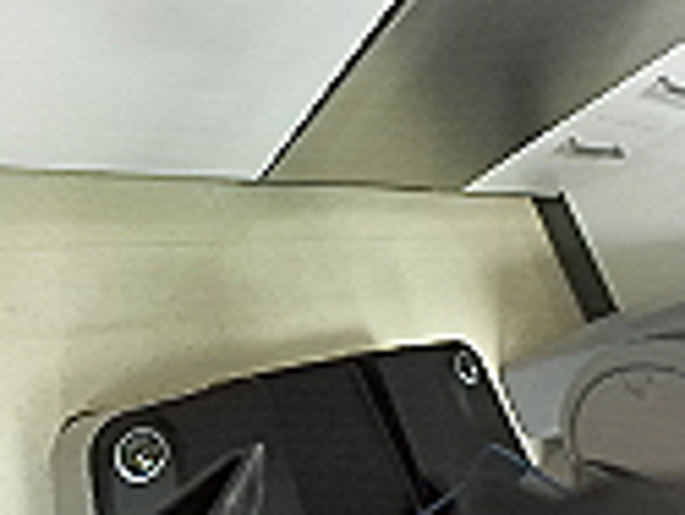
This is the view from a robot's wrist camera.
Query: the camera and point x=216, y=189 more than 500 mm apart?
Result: yep
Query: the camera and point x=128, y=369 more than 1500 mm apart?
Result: nope
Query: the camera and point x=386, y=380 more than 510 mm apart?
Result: yep
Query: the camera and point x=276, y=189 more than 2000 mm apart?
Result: nope
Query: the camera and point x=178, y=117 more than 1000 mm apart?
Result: nope
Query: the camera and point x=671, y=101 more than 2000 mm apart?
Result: nope
